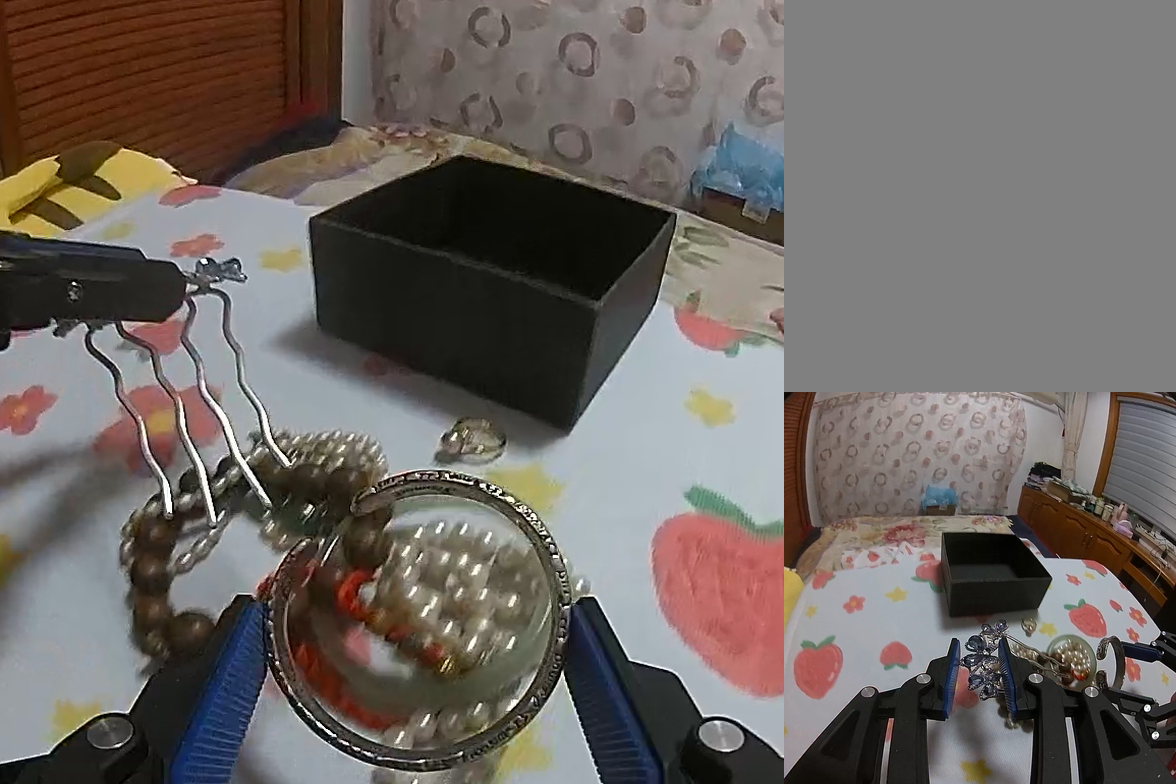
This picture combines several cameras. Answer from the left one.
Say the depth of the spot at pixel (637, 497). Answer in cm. around 21.0 centimetres
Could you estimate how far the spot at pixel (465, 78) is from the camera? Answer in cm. around 203.1 centimetres
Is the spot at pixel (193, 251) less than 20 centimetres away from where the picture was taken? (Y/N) N
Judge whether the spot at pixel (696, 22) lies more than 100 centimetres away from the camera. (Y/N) Y
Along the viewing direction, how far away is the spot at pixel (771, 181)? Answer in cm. around 158.7 centimetres
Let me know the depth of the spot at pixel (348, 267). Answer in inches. around 10.2 inches
